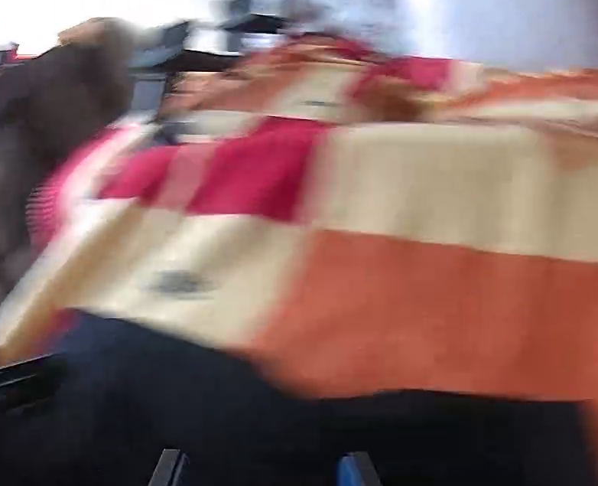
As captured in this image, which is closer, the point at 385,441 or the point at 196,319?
the point at 385,441

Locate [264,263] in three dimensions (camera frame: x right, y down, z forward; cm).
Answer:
(-2.1, 1.3, 28.7)

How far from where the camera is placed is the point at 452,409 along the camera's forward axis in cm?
14.5

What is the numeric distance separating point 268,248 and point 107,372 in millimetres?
126

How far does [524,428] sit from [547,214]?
0.404ft

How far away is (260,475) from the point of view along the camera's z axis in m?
0.144

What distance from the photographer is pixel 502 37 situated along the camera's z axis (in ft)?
1.984

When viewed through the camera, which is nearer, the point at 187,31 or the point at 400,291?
the point at 400,291

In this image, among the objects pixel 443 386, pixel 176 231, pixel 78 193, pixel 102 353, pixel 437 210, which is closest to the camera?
pixel 443 386

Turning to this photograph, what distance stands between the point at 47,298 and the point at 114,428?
0.198 metres

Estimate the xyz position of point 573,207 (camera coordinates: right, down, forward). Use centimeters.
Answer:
(13.9, -2.5, 21.1)

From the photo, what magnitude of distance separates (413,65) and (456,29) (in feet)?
0.310

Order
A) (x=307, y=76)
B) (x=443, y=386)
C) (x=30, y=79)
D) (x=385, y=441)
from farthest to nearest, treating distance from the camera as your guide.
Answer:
(x=30, y=79), (x=307, y=76), (x=443, y=386), (x=385, y=441)

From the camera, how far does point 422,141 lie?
0.270 meters

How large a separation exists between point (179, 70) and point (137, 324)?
597mm

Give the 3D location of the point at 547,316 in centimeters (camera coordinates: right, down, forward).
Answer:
(11.4, 2.8, 19.2)

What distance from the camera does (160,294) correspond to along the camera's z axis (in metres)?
0.304

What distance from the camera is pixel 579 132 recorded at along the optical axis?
227 mm

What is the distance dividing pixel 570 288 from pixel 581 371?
0.043 metres

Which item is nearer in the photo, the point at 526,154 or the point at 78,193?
the point at 526,154

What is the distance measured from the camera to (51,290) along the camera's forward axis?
338 millimetres

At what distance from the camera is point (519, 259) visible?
217 millimetres

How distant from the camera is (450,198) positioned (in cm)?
25.0
